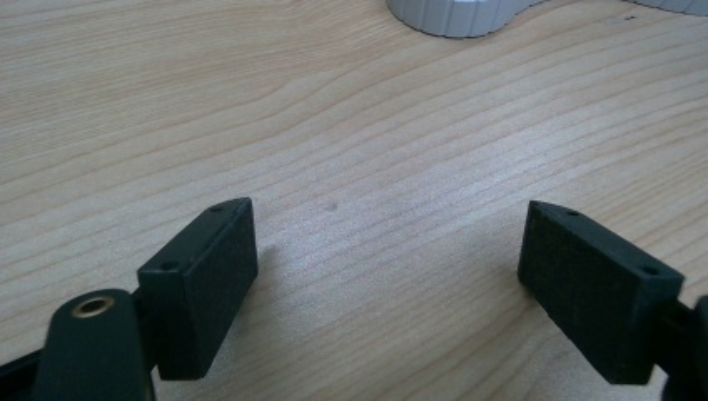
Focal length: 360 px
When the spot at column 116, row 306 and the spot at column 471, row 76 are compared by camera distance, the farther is the spot at column 471, row 76.
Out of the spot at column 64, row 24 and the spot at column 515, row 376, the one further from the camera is the spot at column 64, row 24.
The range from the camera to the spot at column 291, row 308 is 14 centimeters.
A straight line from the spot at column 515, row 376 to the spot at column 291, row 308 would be 9 centimeters long.
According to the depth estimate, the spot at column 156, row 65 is 21 centimeters from the camera.
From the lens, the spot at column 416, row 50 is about 23 centimeters away.
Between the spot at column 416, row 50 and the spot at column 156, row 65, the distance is 15 centimeters.
